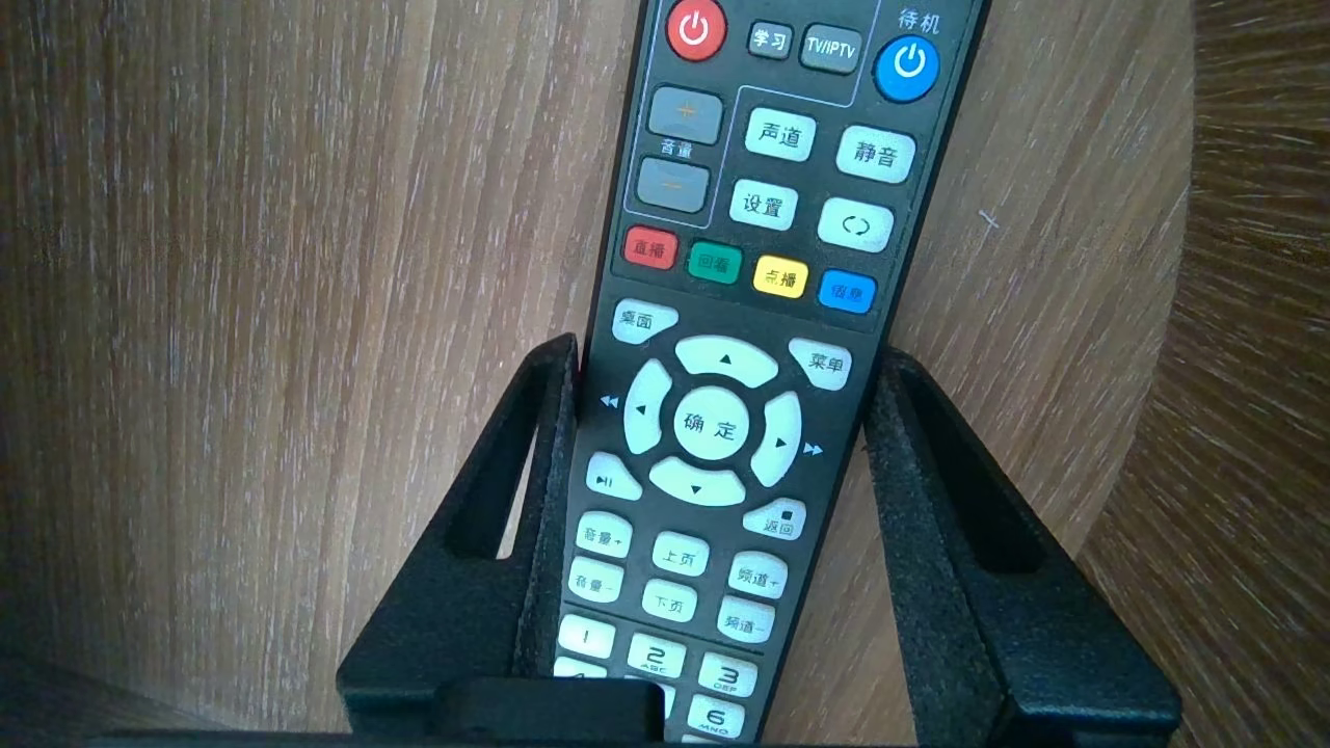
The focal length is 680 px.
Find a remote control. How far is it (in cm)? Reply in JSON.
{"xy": [792, 91], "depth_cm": 9.5}
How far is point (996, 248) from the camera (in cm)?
11.7
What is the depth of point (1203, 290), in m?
0.107
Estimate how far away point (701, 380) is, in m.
0.110
